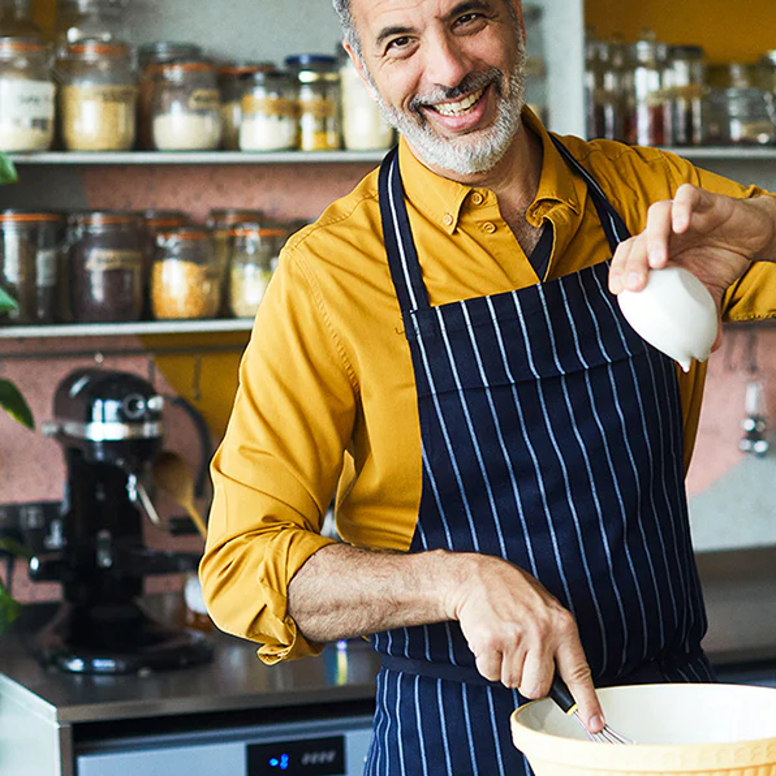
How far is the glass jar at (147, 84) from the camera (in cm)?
264.8
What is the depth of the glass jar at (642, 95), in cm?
283.4
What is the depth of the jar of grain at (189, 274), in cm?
258.4
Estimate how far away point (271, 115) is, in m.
2.637
